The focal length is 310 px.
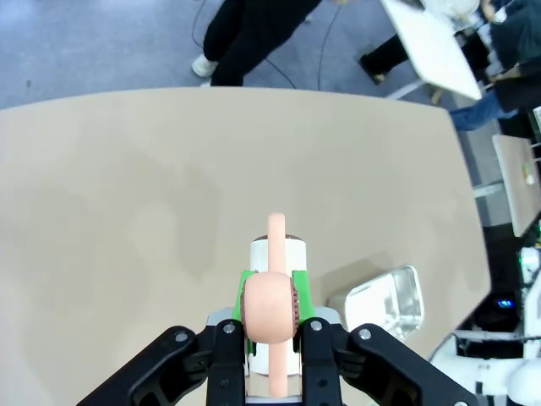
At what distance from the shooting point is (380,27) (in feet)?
7.732

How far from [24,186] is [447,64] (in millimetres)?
1356

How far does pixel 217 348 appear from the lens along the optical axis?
9.8cm

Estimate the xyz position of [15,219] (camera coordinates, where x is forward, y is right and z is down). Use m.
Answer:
(0.281, -0.307, 0.014)

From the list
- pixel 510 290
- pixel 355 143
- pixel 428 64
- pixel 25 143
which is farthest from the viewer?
pixel 510 290

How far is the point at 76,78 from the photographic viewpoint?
43.36 inches

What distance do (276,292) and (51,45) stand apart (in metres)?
1.622

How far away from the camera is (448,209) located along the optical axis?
2.310 ft

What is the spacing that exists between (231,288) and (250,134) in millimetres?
230

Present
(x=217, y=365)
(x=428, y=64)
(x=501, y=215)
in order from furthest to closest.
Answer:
(x=501, y=215) > (x=428, y=64) > (x=217, y=365)

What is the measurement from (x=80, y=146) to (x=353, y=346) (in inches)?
15.10

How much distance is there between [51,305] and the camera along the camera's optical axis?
0.285m

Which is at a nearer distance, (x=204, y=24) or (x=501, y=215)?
(x=204, y=24)

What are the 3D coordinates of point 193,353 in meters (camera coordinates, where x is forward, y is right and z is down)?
(0.099, -0.027, 0.052)

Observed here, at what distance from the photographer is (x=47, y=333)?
274mm

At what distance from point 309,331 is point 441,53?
130.6 cm

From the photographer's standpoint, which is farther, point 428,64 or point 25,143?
point 428,64

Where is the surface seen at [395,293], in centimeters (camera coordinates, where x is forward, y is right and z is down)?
(53.5, 23.9, 16.1)

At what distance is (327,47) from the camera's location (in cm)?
189.6

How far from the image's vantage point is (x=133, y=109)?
1.252 ft

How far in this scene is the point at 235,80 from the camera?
44.56 inches

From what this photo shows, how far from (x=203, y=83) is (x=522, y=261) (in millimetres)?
2013

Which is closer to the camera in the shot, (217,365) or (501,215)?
(217,365)
